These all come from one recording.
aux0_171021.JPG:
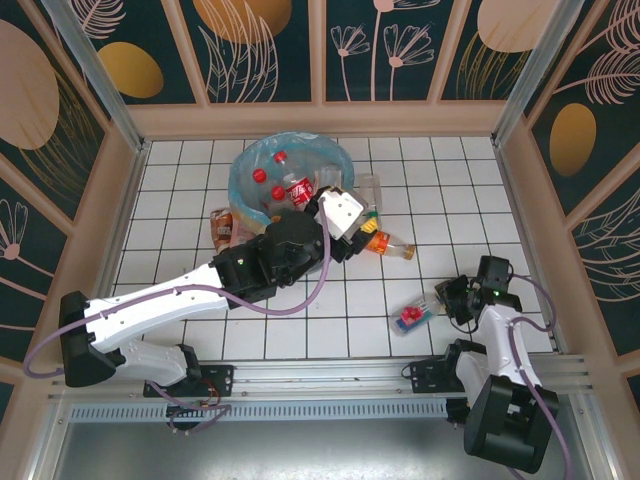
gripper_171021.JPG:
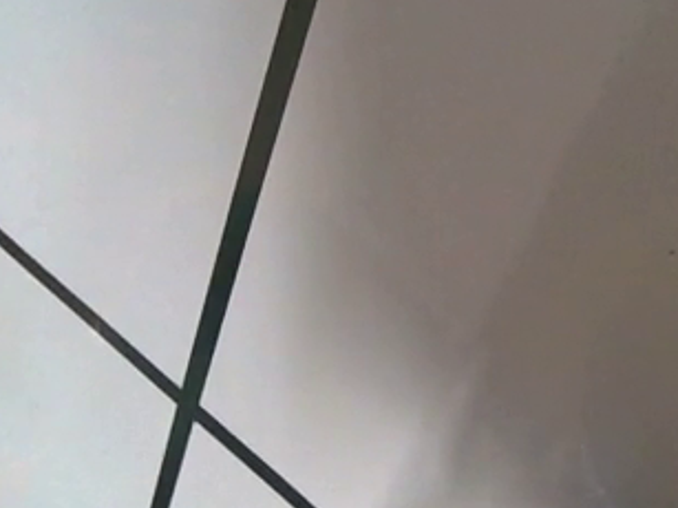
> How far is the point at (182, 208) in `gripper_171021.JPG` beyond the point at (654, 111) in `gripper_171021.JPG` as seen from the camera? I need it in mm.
49 mm.
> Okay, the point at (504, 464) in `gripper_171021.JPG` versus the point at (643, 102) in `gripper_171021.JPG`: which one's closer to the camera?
The point at (643, 102) in `gripper_171021.JPG`.
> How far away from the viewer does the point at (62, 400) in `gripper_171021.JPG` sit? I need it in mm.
170 mm.
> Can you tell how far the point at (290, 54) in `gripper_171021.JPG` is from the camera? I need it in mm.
104 mm.
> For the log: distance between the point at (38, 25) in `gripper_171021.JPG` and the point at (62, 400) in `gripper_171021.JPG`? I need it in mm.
71 mm.
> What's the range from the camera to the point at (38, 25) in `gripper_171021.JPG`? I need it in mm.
132 mm.
